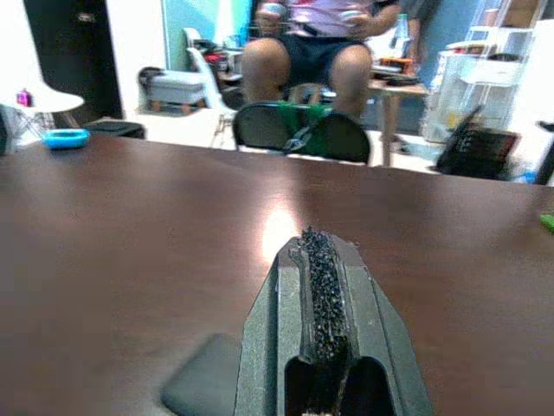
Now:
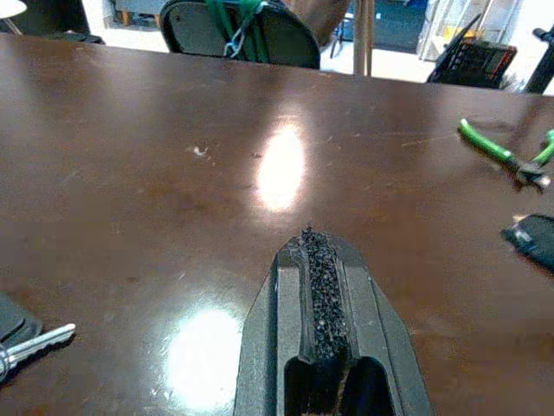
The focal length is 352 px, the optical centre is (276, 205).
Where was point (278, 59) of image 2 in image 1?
[333, 153]
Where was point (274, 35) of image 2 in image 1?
[334, 134]
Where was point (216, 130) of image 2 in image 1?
[353, 225]
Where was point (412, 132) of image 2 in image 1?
[504, 225]
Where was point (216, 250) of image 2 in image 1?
[417, 325]
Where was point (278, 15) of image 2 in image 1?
[339, 118]
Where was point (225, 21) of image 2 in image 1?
[293, 122]
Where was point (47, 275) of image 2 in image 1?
hidden
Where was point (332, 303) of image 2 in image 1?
on the gripper
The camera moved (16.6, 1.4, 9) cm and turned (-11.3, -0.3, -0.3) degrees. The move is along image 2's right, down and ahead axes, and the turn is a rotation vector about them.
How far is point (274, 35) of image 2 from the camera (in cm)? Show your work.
Match in image 1: (334, 134)
Lens distortion: small
Corrected for the turn = (334, 134) rotated by (11.3, 0.3, 0.3) degrees = (340, 58)
Shift in x = 340 - 274 = 66 px
Pixels from centre = 340 - 276 = 64 px
Depth = (focal length * move right - pixels from centre * move ahead) / shift = (352 * 16.6 - 64 * 9) / 66 = (5843.2 - 576) / 66 = 5267.2 / 66 = 79.8 cm
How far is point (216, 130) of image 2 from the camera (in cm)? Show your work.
Match in image 1: (353, 225)
Lens distortion: small
Corrected for the turn = (353, 225) rotated by (11.3, 0.3, 0.3) degrees = (356, 156)
Shift in x = 356 - 216 = 140 px
Pixels from centre = 356 - 276 = 80 px
Depth = (focal length * move right - pixels from centre * move ahead) / shift = (352 * 16.6 - 80 * 9) / 140 = (5843.2 - 720) / 140 = 5123.2 / 140 = 36.6 cm
